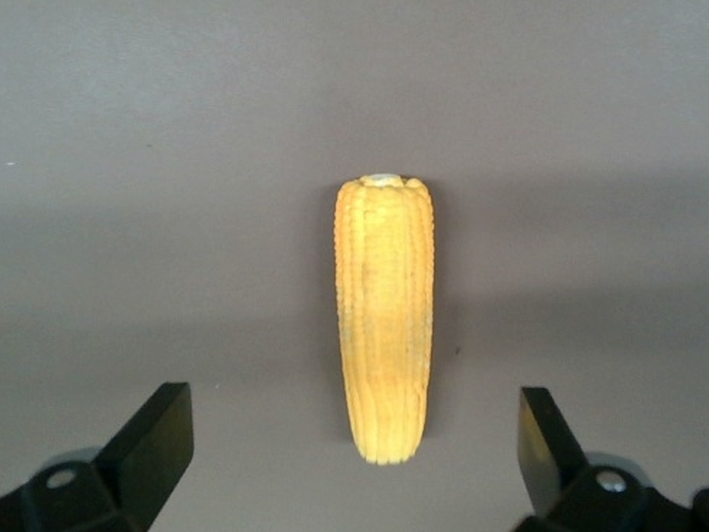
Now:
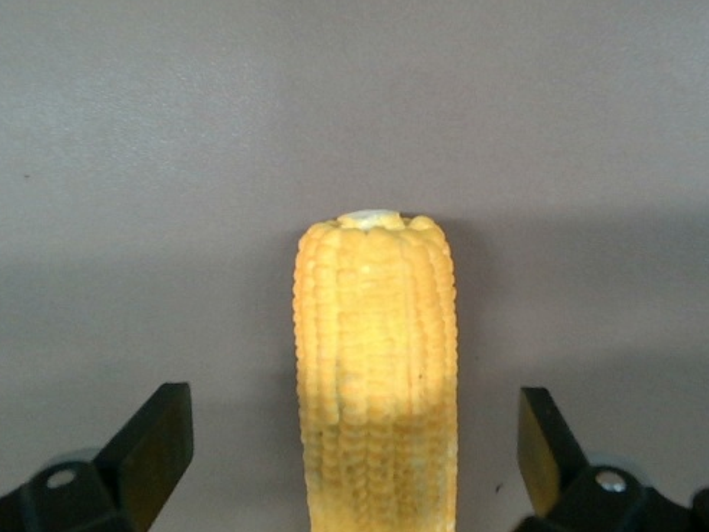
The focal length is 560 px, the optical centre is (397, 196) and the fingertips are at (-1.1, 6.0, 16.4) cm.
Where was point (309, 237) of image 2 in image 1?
[344, 190]
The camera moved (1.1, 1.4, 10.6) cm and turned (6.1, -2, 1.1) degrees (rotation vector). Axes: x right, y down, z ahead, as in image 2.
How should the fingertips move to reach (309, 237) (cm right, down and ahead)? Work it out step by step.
Match in image 1: (344, 190)
Lens distortion: small
Without the rotation = (344, 190) rotated by (-6.1, 2, -1.1) degrees = (364, 251)
Shift in x = 364 − 309 = 55 px
Pixels from centre = 364 − 397 = -33 px
Depth = (focal length × move right − pixels from centre × move ahead) / shift = (560 × 1.1 − (-33) × 10.6) / 55 = (616 − (-349.8)) / 55 = 965.8 / 55 = 17.6 cm
Right of the camera = (x − centre x) × depth / focal length = (309 − 397) × 17.6 / 560 = -2.8 cm
Down from the camera = (y − centre y) × depth / focal length = (237 − 196) × 17.6 / 560 = 1.3 cm
From the fingertips = (right, down, depth) − fingertips = (-2.8, 1.3, 17.6) − (-1.1, 6.0, 16.4) = (-1.7, -4.7, 1.2) cm
Would the fingertips close on that exact spot? no
